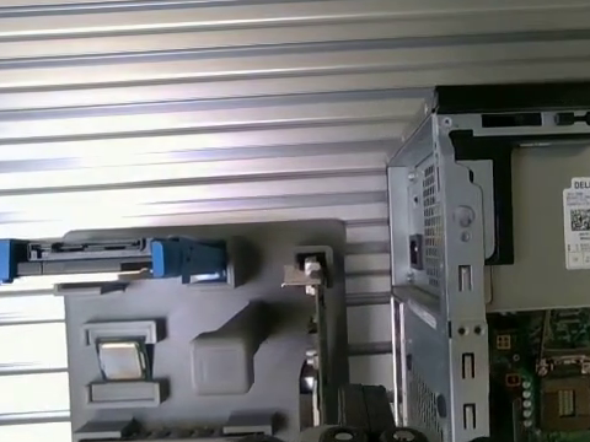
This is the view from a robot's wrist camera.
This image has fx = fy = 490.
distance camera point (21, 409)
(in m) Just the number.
0.387

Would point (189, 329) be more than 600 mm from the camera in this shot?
no

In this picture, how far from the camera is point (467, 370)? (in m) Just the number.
0.201

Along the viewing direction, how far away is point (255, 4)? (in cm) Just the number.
38.9

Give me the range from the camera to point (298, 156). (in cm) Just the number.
38.2

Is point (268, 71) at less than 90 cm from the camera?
yes

